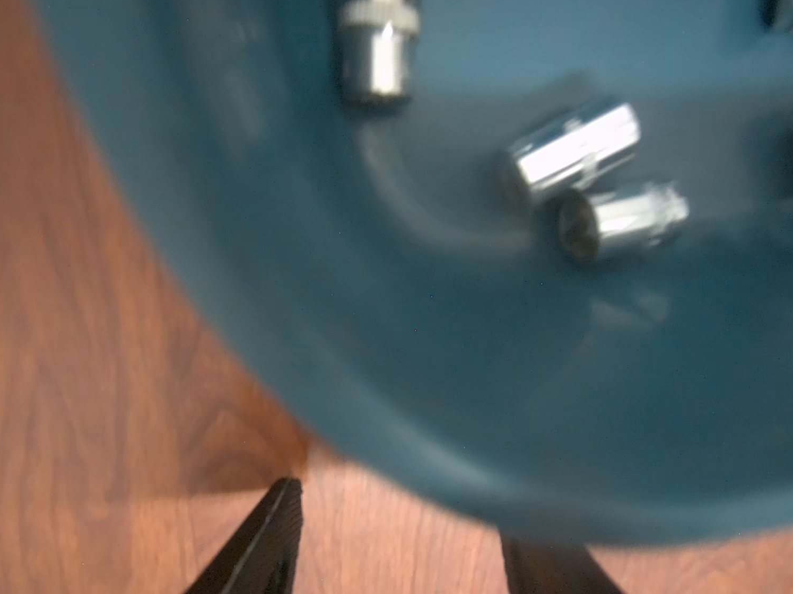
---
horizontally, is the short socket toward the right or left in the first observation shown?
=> Right.
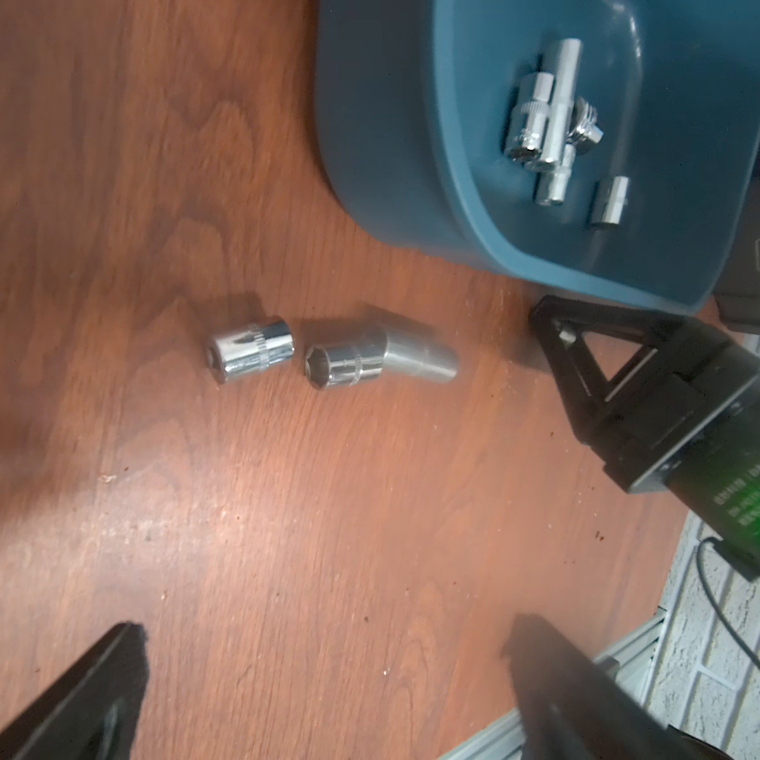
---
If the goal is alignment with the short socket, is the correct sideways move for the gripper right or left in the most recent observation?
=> Left.
